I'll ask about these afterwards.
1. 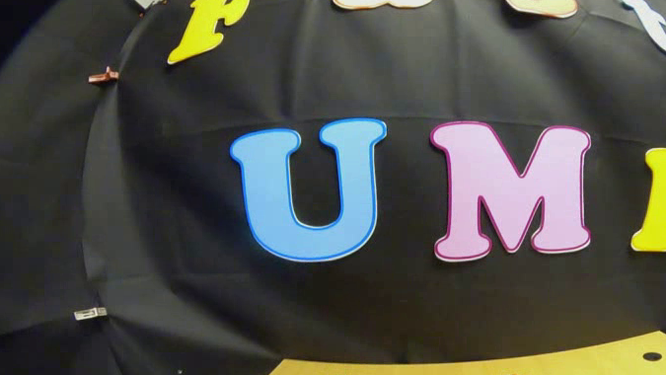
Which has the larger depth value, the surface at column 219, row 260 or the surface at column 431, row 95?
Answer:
The surface at column 219, row 260
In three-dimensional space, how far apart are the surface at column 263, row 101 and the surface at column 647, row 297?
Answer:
110.7 centimetres
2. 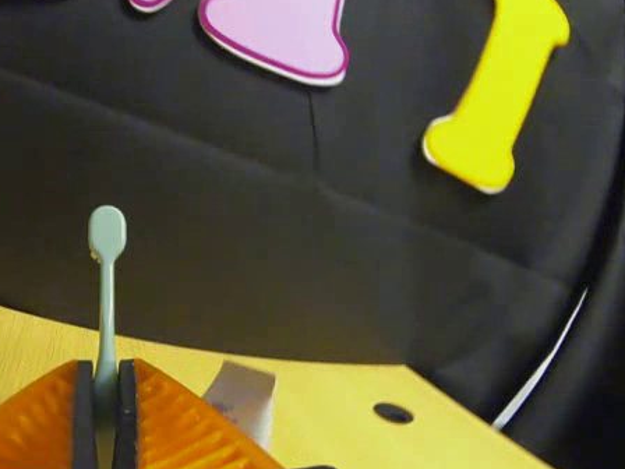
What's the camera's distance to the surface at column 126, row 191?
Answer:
35.2 centimetres
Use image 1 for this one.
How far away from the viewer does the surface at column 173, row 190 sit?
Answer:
73.5 centimetres
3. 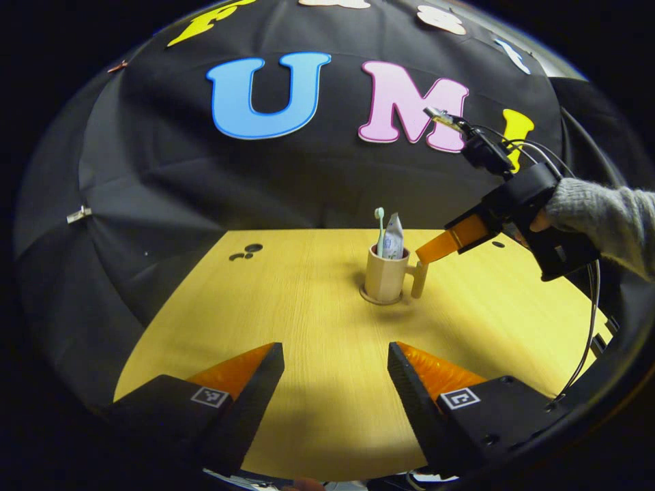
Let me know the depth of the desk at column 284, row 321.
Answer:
36.3 centimetres
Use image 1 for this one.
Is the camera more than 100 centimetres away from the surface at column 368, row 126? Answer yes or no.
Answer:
No
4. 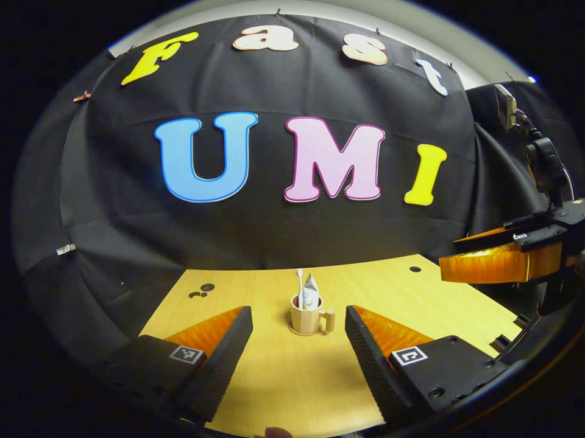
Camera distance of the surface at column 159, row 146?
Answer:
49.4 centimetres
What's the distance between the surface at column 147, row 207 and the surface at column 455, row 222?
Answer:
143.3 centimetres
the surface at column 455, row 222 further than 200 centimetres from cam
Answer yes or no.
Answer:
No
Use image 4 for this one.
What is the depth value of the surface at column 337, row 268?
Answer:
75.7 centimetres
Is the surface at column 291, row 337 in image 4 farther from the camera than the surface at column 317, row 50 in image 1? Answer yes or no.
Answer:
No
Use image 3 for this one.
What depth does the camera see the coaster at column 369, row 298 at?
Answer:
41.8 centimetres
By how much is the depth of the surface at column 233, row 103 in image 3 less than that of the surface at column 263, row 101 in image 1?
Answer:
26.6 centimetres
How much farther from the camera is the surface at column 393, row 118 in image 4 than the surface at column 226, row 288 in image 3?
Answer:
14.4 centimetres
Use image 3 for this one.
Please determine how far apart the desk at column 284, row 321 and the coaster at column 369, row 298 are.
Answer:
17.3 centimetres
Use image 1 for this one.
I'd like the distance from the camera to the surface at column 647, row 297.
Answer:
45.1 centimetres
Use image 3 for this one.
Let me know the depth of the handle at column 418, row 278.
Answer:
37.3 centimetres
